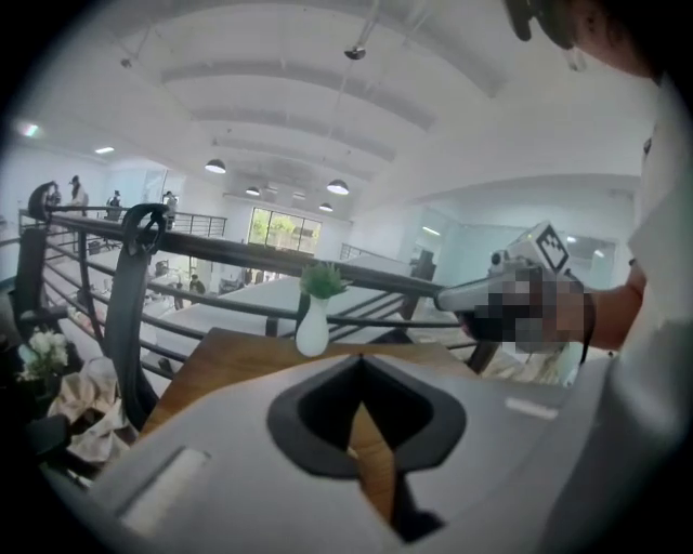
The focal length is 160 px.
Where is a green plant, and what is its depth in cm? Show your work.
Position in the image: (321, 279)
Edge pixels: (300, 287), (340, 276)
Span in pixels = sqrt((340 - 300)^2 + (287 - 276)^2) = 41 px
True span ≈ 12.2 cm
Distance = focal length * true span / span in pixels = 160 * 12.2 / 41 = 47.6 cm
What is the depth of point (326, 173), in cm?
520.4
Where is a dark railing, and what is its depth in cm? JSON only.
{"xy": [395, 287], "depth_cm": 70.7}
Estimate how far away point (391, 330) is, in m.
2.565
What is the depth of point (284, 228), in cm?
608.5
